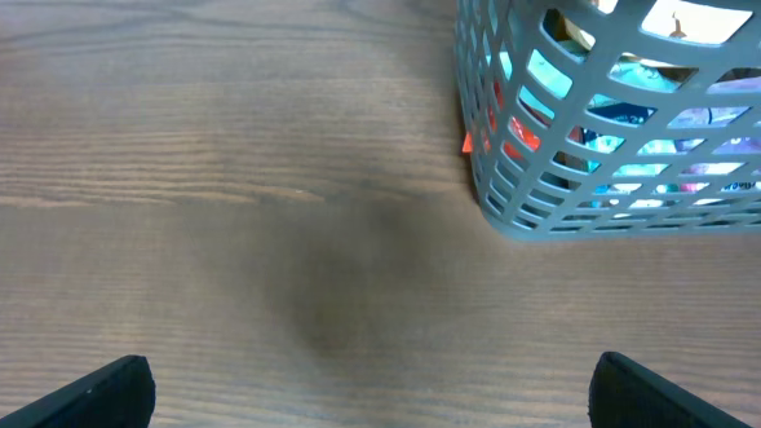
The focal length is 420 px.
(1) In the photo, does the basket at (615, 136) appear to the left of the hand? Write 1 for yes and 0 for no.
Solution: 0
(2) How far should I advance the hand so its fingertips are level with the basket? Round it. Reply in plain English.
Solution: To be level with the basket, the gripper must still advance 0.11 meters.
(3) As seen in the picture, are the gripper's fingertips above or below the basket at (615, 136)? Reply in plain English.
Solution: In the picture, the gripper's fingertips are below the basket at (615, 136).
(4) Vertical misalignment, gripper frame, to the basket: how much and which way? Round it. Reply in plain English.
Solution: The vertical component of the basket's offset from the gripper axis, in the wrist image, is 0.03 meters up.
